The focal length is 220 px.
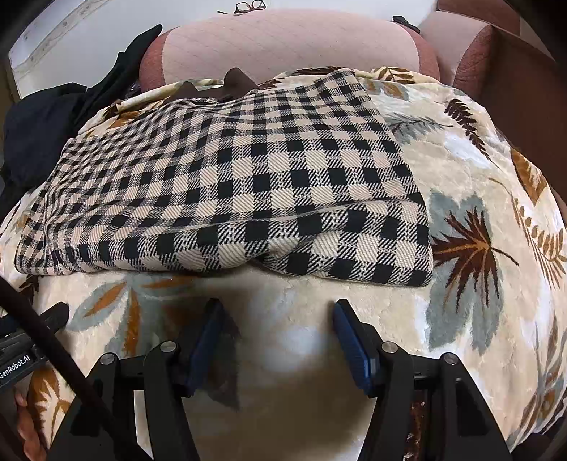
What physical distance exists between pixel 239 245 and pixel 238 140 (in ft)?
0.317

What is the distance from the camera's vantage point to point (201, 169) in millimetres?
157

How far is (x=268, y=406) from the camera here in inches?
3.39

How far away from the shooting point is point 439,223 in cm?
15.5

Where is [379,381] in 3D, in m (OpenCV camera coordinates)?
(0.034, 0.052, 0.059)

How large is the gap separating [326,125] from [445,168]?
148 mm

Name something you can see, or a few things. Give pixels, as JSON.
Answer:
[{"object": "blanket", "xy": [474, 198]}, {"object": "pink sofa cushion", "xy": [290, 43]}]

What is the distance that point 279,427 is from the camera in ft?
0.257

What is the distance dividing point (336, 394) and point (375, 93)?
18.22 inches

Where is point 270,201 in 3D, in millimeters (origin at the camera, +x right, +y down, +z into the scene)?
(-9, -19, 144)

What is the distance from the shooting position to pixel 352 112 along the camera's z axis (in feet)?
0.627

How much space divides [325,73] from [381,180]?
38.7 centimetres

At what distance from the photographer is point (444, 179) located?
187mm

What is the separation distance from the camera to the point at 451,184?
0.183 meters

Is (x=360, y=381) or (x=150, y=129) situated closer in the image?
(x=360, y=381)

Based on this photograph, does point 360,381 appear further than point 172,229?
No

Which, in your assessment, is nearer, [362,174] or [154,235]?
[154,235]

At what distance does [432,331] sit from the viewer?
0.344 feet
